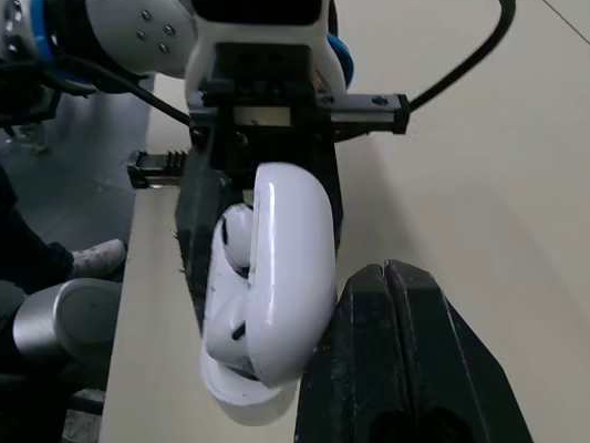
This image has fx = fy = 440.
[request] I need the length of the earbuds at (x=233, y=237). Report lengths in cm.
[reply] 1.4 cm
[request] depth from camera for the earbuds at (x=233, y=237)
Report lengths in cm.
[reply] 8.7 cm
